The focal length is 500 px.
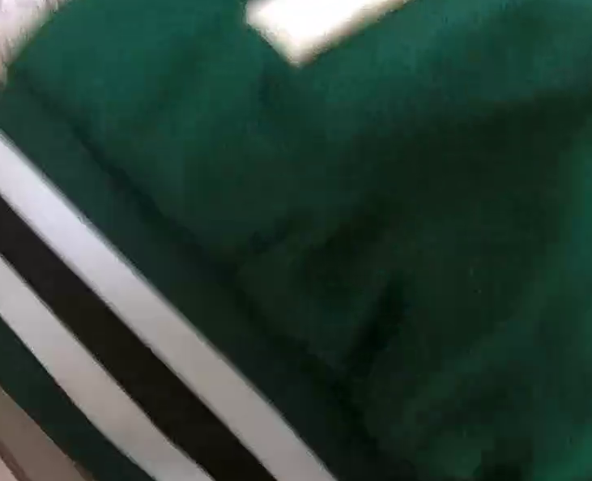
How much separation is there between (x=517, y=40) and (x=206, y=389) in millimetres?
113

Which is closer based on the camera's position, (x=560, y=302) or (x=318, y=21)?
(x=560, y=302)

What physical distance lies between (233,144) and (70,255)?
0.146 ft

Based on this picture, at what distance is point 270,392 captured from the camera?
9.8cm

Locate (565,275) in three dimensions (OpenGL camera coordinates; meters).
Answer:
(0.057, -0.005, -0.094)

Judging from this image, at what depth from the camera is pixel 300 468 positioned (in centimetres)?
9.3

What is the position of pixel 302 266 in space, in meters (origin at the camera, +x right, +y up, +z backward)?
(0.001, -0.005, -0.102)

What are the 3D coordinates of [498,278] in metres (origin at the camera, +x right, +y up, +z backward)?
(0.042, -0.006, -0.096)

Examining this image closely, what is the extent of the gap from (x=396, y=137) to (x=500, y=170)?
2.4 cm

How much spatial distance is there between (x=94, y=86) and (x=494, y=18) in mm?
104

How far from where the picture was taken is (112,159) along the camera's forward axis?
115mm

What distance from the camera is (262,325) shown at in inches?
4.06

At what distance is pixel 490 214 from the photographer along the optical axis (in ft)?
0.33

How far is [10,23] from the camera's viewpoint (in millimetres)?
131

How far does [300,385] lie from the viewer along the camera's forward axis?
3.91 inches

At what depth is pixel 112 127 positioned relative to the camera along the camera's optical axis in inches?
4.55

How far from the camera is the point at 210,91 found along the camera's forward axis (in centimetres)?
11.4

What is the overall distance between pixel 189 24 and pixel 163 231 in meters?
0.06

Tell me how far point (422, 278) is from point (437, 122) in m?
0.04
